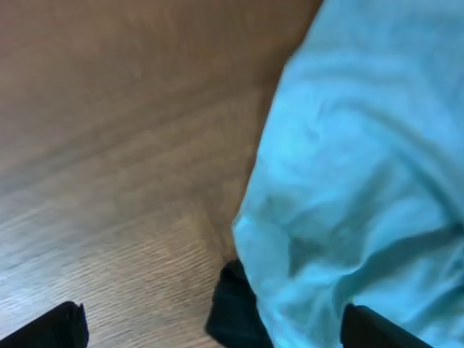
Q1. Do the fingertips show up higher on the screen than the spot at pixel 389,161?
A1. no

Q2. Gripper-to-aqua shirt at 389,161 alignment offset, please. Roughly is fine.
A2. right by 0.09 m; up by 0.01 m

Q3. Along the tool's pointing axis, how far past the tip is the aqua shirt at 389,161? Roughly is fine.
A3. 0.10 m

